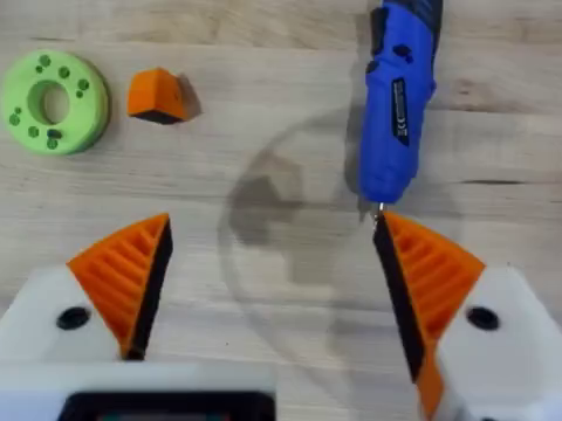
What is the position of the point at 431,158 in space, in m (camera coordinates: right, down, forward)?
(0.128, -0.045, 0.369)

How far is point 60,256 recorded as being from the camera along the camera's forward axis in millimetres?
392

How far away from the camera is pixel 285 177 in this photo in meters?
0.376

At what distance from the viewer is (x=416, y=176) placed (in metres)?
0.371

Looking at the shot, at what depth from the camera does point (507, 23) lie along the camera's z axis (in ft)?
1.162

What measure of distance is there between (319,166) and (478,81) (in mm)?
149

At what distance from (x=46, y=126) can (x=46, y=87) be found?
37 millimetres

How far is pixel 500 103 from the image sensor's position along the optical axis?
362 mm

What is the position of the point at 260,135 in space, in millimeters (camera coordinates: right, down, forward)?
(-18, -66, 372)

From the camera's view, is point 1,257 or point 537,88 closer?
point 537,88

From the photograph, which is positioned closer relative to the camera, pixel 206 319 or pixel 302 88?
pixel 302 88

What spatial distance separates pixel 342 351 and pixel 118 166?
26.3cm

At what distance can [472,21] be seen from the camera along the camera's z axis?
0.355 metres

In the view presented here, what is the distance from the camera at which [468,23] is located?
1.165 feet

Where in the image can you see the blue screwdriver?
(392,99)

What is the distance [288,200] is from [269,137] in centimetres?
5.8

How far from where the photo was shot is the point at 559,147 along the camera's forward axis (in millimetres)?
364
